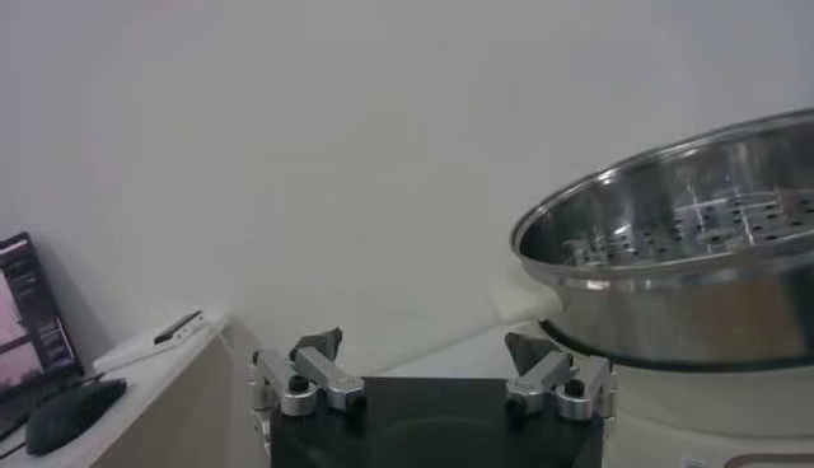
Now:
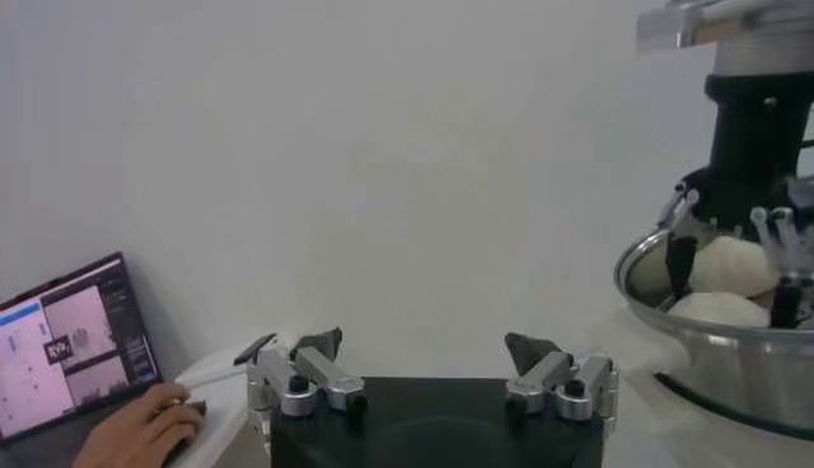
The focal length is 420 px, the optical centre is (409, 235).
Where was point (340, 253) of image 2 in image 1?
[265, 227]
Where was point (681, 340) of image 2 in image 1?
[555, 288]
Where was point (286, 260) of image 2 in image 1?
[210, 235]
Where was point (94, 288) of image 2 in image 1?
[2, 270]
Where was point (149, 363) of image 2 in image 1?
[65, 347]
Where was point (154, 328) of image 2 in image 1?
[71, 312]
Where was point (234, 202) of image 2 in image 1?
[151, 177]
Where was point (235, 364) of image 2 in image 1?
[156, 343]
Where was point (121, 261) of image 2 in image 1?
[28, 242]
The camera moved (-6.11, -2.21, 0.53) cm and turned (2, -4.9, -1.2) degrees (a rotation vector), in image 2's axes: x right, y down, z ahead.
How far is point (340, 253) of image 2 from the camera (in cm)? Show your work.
Same point in image 1: (265, 227)
Lens distortion: small
Corrected for the turn = (265, 227) rotated by (-2, 4.9, 1.2) degrees = (304, 239)
Shift in x = 304 - 340 = -36 px
Pixels from centre = 304 - 409 = -105 px
Depth = (focal length × move right - pixels from centre × move ahead) / shift = (420 × (-6.11) - (-105) × 0.53) / (-36) = (-2566.2 - (-55.65)) / (-36) = -2510.55 / (-36) = 69.7 cm
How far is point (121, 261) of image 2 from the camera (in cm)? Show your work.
Same point in image 1: (28, 242)
Lens distortion: small
Corrected for the turn = (28, 242) rotated by (-2, 4.9, 1.2) degrees = (88, 249)
Shift in x = 88 - 121 = -33 px
Pixels from centre = 88 - 409 = -321 px
Depth = (focal length × move right - pixels from centre × move ahead) / shift = (420 × (-6.11) - (-321) × 0.53) / (-33) = (-2566.2 - (-170.13)) / (-33) = -2396.07 / (-33) = 72.6 cm
